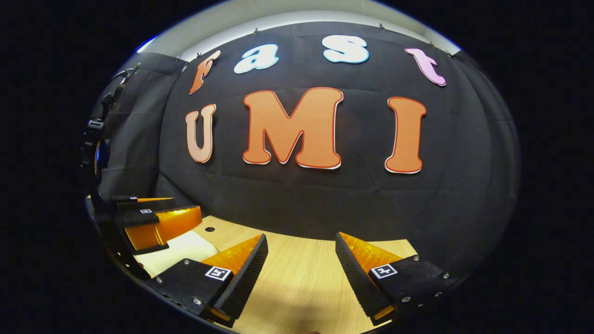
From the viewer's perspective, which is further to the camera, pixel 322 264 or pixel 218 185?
pixel 218 185

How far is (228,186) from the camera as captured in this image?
0.607m

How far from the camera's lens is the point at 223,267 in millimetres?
77

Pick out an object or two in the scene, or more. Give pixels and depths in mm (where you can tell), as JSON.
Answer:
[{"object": "black cloth wall", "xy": [297, 199], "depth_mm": 540}, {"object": "suitcase", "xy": [181, 248]}]

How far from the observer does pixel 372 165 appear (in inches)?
17.33

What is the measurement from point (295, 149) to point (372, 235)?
0.503 metres

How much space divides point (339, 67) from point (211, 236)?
0.946 m

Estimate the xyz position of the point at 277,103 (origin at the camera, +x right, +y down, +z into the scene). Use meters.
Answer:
(-0.072, -0.267, 0.465)

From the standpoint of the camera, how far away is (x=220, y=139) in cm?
55.6

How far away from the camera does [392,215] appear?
18.49 inches

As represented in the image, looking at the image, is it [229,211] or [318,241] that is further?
[229,211]

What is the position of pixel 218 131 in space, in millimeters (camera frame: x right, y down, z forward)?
(-343, -195, 552)

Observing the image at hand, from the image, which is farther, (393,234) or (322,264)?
(393,234)

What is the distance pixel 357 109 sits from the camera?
0.412 m

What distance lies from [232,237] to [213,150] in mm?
449

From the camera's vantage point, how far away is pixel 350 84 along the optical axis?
1.307 feet

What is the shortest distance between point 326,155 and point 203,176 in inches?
23.16

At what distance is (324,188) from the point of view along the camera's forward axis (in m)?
0.500
